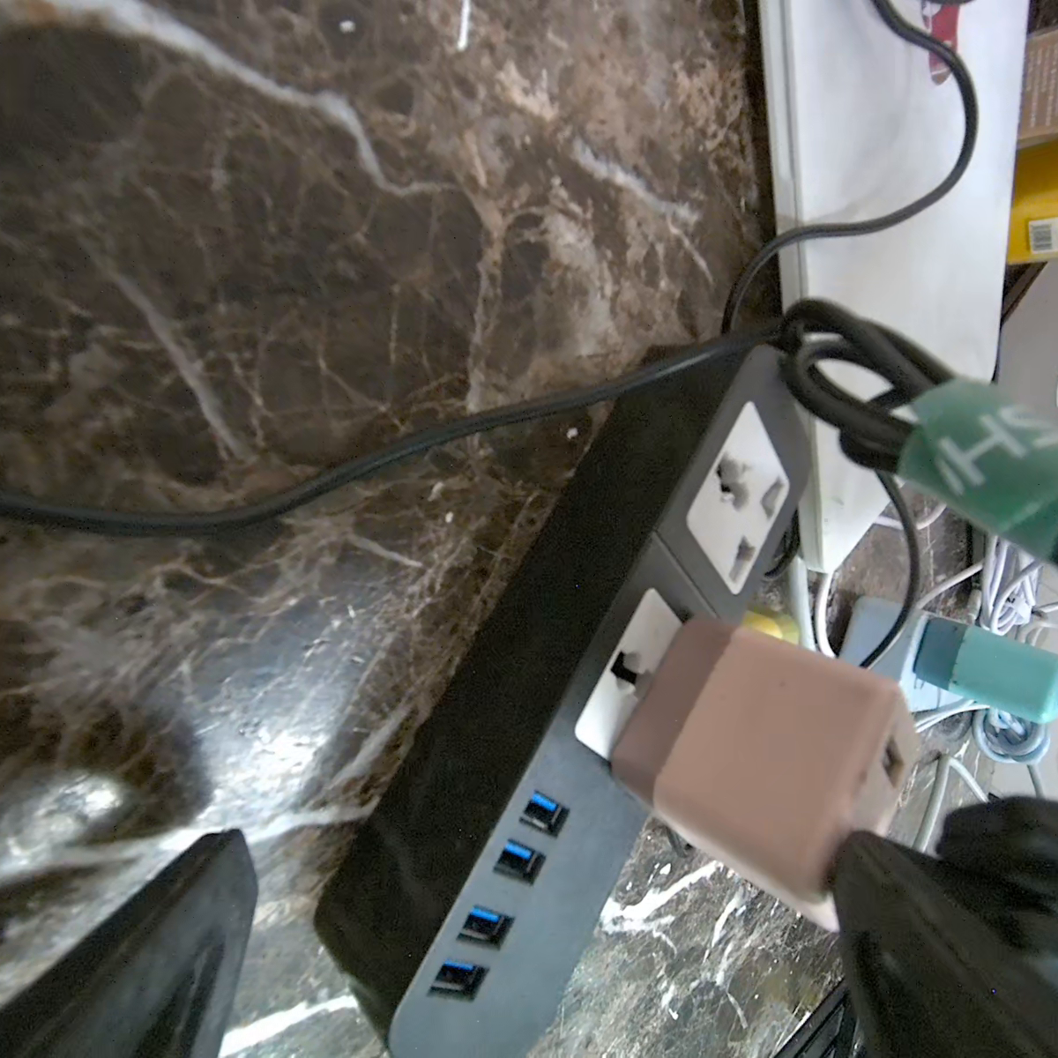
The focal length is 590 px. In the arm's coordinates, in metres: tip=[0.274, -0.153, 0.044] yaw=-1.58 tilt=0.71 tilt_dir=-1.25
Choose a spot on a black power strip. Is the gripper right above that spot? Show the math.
Black power strip: at (468, 890)
Going straight down, the gripper lands at: (436, 764)
Error right in the picture: about -0.004 m
Error up in the picture: about -0.014 m
Picture right, in the arm's axes = (cos(yaw), sin(yaw)) = (cos(-1.58), sin(-1.58)) = (-0.009, -1.000)
Picture up, in the arm's axes = (-sin(yaw), cos(yaw)) = (1.000, -0.009)
Move = error right * picture right + error up * picture up = -0.004 * (-0.009, -1.000) + (-0.014) * (1.000, -0.009) = (-0.014, 0.004) m
New position = tip + move = (0.274, -0.153) + (-0.014, 0.004) = (0.260, -0.149) m
Length of the move = sqrt((-0.014)^2 + 0.004^2) = 0.015 m
Lined up (within 0.02 m)? 0.015 < 0.02, so yes
